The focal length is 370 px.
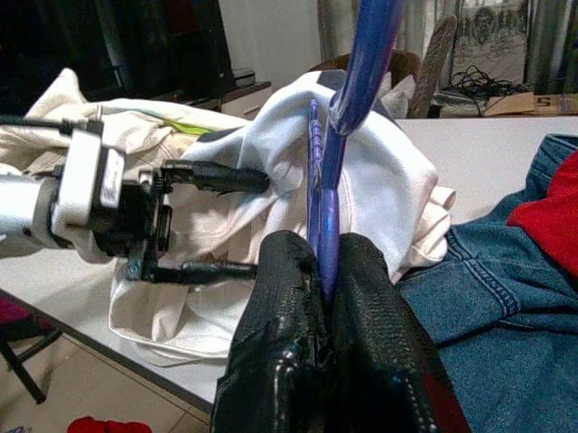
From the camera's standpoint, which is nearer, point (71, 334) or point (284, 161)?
point (284, 161)

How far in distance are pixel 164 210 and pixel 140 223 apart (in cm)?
2.3

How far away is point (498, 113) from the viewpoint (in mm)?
1334

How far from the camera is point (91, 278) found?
407mm

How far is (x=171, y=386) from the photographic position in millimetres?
271

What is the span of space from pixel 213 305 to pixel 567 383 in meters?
0.248

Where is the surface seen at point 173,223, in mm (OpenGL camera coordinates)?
(-92, -7, -287)

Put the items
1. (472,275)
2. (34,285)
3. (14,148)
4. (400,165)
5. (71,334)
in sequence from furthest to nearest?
(14,148) > (34,285) > (71,334) > (472,275) > (400,165)

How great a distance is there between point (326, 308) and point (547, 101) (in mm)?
1674

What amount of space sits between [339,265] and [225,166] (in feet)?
0.661

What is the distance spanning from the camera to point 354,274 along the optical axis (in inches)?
2.90

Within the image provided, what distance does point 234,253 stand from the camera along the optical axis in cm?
29.6

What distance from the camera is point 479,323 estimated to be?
0.239 metres

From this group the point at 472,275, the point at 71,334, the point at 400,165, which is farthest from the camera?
the point at 71,334

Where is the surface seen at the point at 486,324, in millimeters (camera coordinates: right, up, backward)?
(132, -73, -240)

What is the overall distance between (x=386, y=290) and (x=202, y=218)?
24.0cm

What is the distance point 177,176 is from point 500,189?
15.37 inches

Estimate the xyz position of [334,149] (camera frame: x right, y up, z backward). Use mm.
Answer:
(10, 15, -82)

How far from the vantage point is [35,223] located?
230 mm

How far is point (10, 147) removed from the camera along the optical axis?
0.541 meters

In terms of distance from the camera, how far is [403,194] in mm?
227

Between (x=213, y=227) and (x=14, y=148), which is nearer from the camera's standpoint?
(x=213, y=227)

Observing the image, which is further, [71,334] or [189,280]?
[71,334]
